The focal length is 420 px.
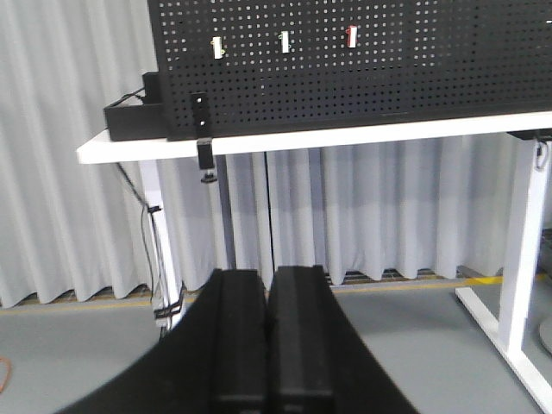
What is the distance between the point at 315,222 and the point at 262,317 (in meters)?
1.64

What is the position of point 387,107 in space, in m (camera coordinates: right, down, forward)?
(0.245, -0.164, 0.870)

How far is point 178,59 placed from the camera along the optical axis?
82.1 centimetres

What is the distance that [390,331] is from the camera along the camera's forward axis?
1533 millimetres

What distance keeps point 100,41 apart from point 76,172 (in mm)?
515

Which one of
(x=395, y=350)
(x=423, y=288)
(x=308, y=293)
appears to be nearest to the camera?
(x=308, y=293)

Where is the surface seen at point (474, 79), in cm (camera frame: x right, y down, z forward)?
(41.6, -21.7, 86.1)

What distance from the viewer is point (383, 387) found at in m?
0.07

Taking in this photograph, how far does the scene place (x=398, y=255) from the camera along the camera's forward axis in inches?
71.21

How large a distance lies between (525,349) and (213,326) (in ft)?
5.42

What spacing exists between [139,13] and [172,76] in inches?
31.51

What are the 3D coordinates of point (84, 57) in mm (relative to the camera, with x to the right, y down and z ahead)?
(-669, -475, 1555)

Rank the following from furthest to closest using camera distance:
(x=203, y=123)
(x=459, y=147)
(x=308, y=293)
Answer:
(x=459, y=147)
(x=203, y=123)
(x=308, y=293)

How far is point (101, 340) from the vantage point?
158.2 cm

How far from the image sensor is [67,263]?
5.856 ft

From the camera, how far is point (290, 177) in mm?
1640

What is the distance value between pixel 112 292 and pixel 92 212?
1.252 feet

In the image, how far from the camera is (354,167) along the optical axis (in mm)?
1657

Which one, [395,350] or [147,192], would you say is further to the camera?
[395,350]

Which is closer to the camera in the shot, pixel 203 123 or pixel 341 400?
pixel 341 400

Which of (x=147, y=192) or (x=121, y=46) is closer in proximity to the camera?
(x=147, y=192)

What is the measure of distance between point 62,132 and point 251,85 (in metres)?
1.09

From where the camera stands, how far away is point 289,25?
811 millimetres
